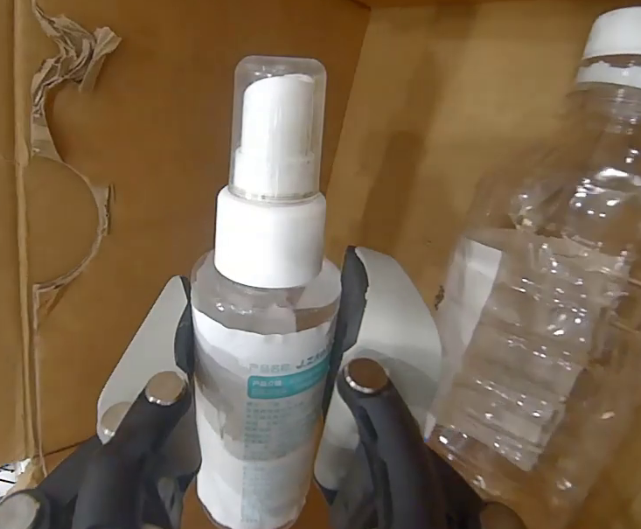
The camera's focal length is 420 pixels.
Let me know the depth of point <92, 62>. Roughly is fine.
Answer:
Around 13 centimetres.
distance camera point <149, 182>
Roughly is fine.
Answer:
Around 16 centimetres.
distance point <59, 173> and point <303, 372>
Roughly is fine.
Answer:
Around 11 centimetres.
